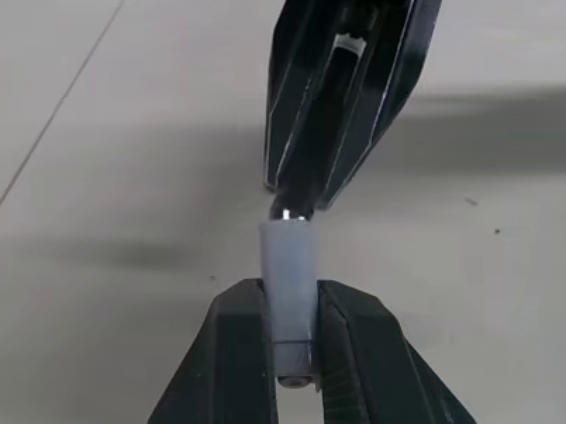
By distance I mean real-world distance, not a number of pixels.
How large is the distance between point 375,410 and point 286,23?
103mm

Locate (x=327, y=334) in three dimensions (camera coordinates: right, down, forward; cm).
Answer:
(0.7, 1.9, 8.4)

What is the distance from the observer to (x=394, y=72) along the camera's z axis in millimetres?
133

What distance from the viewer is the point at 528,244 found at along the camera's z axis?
0.232m

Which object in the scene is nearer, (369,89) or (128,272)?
(369,89)

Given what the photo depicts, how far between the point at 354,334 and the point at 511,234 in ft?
0.597

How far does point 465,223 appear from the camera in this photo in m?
0.240

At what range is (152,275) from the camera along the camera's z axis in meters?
0.217

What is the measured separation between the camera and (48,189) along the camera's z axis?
0.260m

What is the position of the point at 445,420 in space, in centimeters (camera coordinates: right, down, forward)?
(1.9, 2.5, 6.5)

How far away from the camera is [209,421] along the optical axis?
0.062 m

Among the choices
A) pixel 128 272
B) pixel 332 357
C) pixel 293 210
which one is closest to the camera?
pixel 332 357

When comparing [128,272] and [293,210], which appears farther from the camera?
[128,272]

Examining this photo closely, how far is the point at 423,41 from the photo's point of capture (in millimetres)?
139

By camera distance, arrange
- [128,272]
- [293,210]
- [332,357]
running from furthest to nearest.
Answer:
[128,272] > [293,210] > [332,357]

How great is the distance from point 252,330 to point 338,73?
0.079m

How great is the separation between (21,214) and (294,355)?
20.1cm

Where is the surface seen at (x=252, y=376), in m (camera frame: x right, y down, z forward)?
(-0.004, 0.020, 0.067)

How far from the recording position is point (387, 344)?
7.4 cm

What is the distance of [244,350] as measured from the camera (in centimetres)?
7.2

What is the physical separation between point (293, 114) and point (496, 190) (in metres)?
0.158

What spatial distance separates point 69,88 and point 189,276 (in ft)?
0.589
